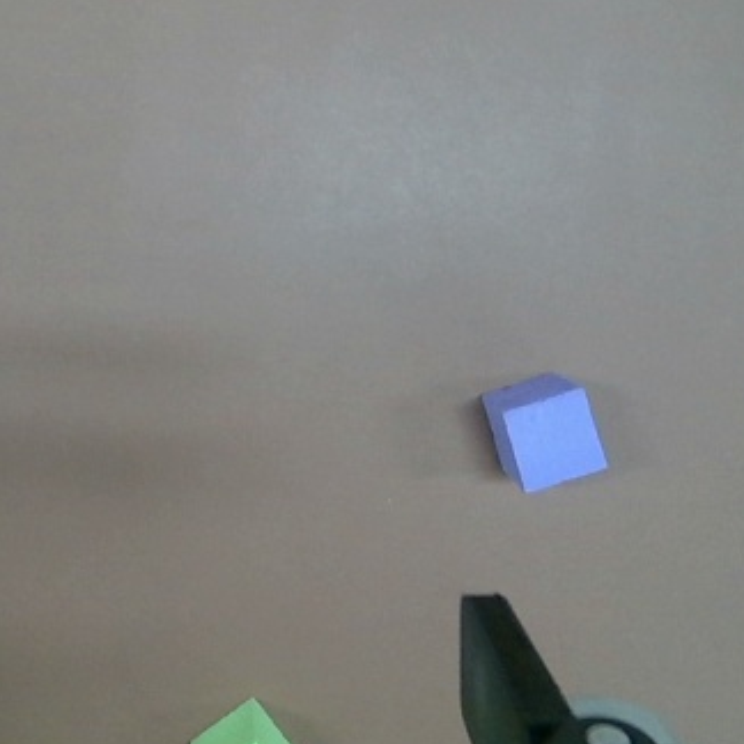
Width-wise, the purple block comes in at 67 mm.
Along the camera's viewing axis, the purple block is 600 mm out.
